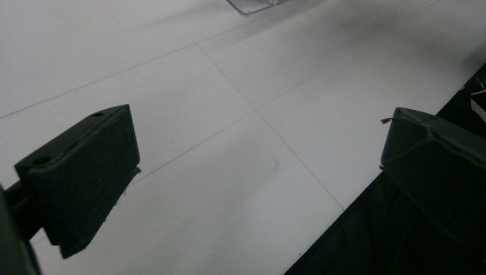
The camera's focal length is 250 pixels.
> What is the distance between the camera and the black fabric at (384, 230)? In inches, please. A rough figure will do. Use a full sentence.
From the look of it, the black fabric at (384, 230) is 7 inches from the camera.
